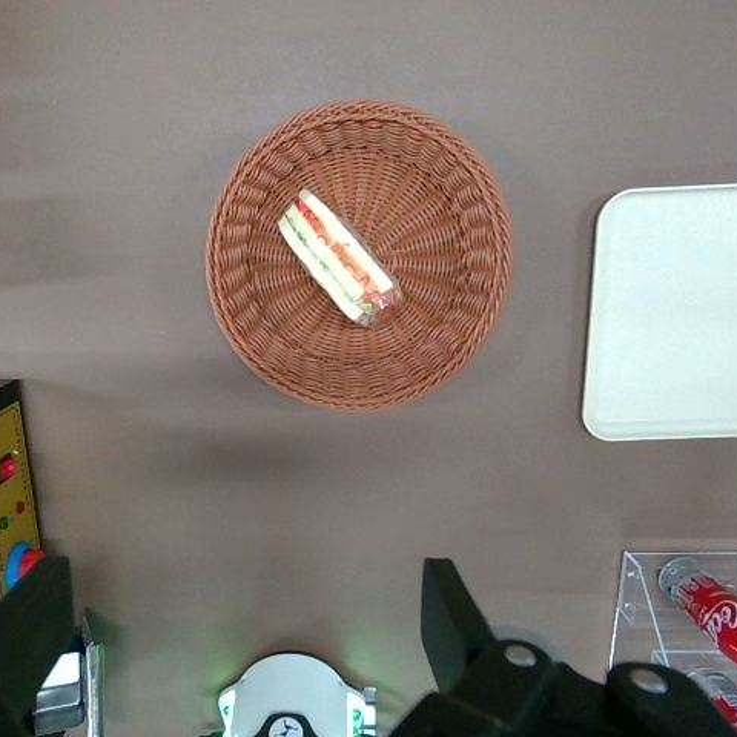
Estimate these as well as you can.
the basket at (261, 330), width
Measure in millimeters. 291
